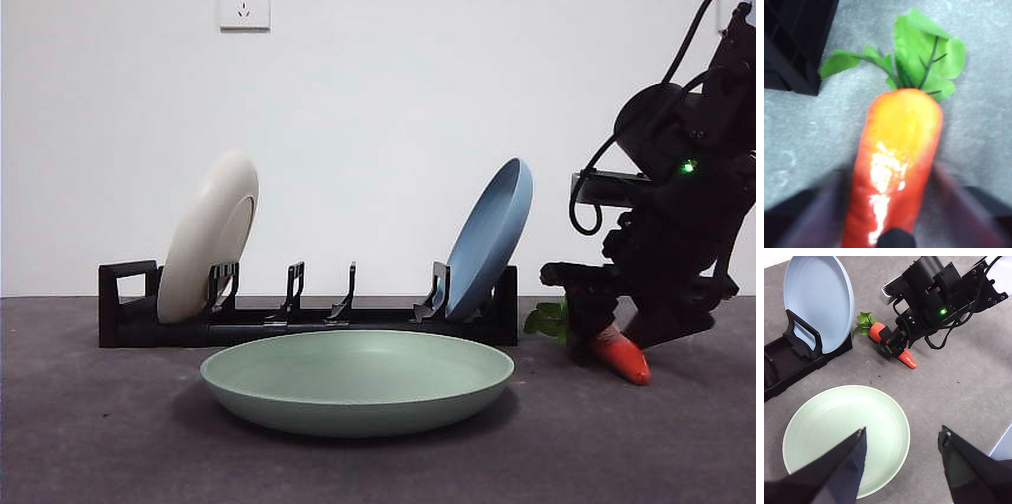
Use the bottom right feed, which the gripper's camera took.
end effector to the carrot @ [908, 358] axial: 40 cm.
